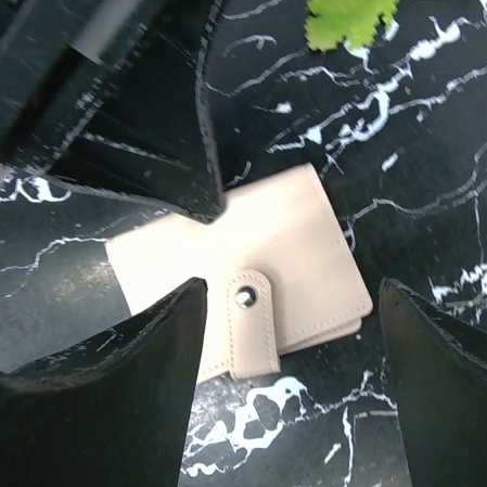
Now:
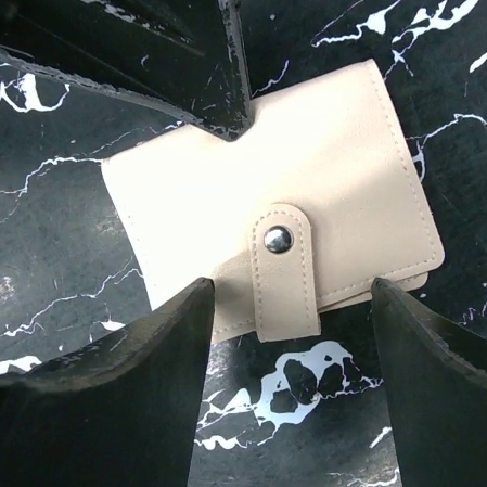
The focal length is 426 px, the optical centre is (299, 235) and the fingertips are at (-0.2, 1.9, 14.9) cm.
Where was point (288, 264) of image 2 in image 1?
[254, 316]
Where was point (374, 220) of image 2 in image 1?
[318, 281]
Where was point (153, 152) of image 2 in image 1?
[148, 235]
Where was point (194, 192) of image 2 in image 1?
[181, 265]
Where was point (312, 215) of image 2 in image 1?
[272, 277]
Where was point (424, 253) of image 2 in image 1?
[357, 304]
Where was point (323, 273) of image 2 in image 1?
[281, 323]
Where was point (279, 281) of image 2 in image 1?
[247, 330]
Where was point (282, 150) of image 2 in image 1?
[247, 231]
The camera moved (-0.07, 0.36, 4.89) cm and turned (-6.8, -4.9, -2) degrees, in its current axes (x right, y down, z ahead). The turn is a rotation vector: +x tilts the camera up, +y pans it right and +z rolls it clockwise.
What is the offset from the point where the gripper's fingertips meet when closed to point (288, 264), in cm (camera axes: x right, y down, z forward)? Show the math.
In image 1: (254, 316)
Lens distortion: small
Corrected for the turn = (254, 316) rotated by (6.8, 4.9, 2) degrees = (289, 263)
Parallax in x = 289 − 288 = 1 px, too small to triangulate
Estimated depth ≈ 14.3 cm
Right of the camera = (x − centre x) × depth / focal length = (288 − 299) × 14.3 / 426 = -0.4 cm
Down from the camera = (y − centre y) × depth / focal length = (264 − 235) × 14.3 / 426 = 1.0 cm
Offset = (right, down, depth) − fingertips = (-0.4, 1.0, 14.3) − (-0.2, 1.9, 14.9) = (-0.2, -0.9, -0.6) cm
Between the fingers? maybe
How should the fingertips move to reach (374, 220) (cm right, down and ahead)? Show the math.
In image 1: (318, 281)
Lens distortion: small
Corrected for the turn = (318, 281) rotated by (6.8, 4.9, 2) degrees = (354, 232)
Parallax in x = 354 − 374 = -20 px
Pixels from centre = 354 − 299 = 55 px
Depth = (focal length × move right − pixels from centre × move ahead) / parallax = (426 × (-0.07) − 55 × 4.89) / (-20) = (-29.82 − 268.95) / (-20) = -298.77 / (-20) = 14.9 cm
Right of the camera = (x − centre x) × depth / focal length = (374 − 299) × 14.9 / 426 = 2.6 cm
Down from the camera = (y − centre y) × depth / focal length = (220 − 235) × 14.9 / 426 = -0.5 cm
Offset = (right, down, depth) − fingertips = (2.6, -0.5, 14.9) − (-0.2, 1.9, 14.9) = (2.8, -2.4, 0.0) cm
Between the fingers? no
